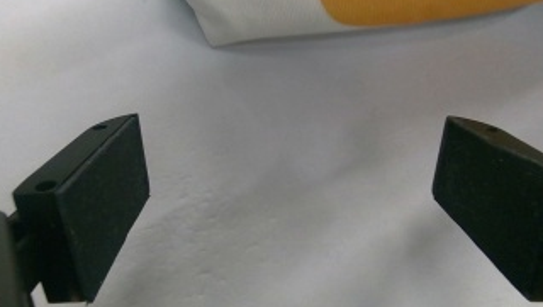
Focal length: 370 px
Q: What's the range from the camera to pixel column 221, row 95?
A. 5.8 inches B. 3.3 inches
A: A
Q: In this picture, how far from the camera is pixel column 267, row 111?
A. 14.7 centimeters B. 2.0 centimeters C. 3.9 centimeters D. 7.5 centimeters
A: A
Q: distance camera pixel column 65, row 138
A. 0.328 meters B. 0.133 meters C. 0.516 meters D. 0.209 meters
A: B
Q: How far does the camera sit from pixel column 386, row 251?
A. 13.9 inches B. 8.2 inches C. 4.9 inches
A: C
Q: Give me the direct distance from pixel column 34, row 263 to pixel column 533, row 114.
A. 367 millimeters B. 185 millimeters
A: B
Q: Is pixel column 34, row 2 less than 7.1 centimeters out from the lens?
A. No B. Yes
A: A
